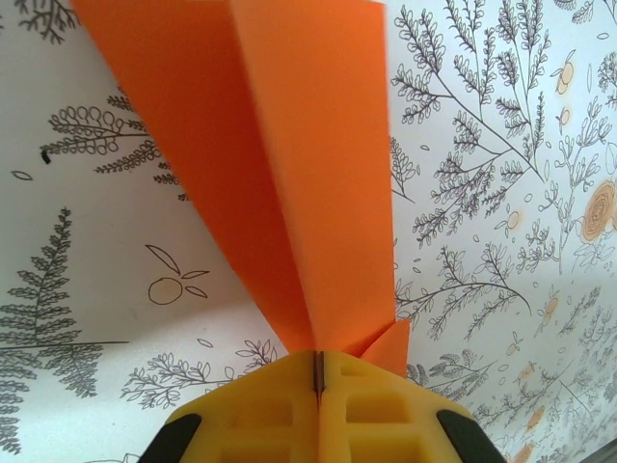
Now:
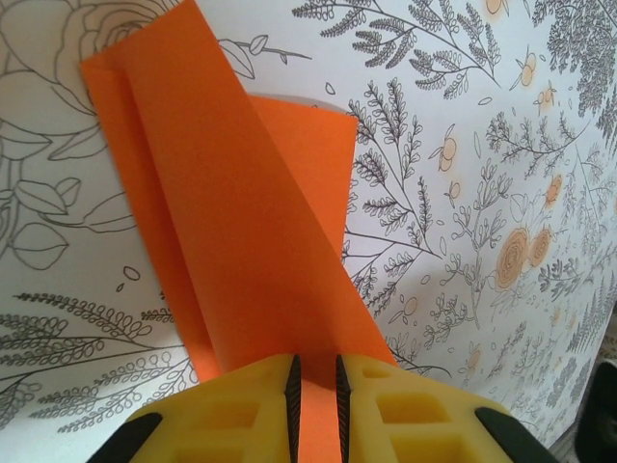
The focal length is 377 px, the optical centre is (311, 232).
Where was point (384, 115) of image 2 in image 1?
[525, 20]
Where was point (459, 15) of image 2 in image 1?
out of view
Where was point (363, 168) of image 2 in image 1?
[502, 65]
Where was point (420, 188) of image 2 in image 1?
[539, 103]
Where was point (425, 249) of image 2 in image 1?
[533, 166]
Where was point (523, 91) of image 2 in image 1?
out of view
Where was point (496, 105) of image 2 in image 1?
[611, 45]
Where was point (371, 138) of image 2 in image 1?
[512, 38]
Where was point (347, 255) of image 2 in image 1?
[477, 143]
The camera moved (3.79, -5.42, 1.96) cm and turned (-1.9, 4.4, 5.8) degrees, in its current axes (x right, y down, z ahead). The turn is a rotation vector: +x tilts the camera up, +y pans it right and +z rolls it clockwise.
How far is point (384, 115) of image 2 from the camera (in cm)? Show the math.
Match in image 1: (525, 20)
Lens distortion: small
Corrected for the turn = (525, 20) rotated by (1.9, -4.4, -5.8) degrees = (470, -7)
Parallax in y = -7 - 115 = -122 px
Pixels from centre = -7 - 232 = -239 px
Depth = (focal length * move down - pixels from centre * move ahead) / parallax = (377 * (-5.42) - (-239) * 1.96) / (-122) = (-2043.34 - (-468.44)) / (-122) = -1574.9 / (-122) = 12.9 cm
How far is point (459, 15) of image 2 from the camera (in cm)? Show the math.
Match in image 1: out of view, so can't triangulate
Depth: about 13.6 cm
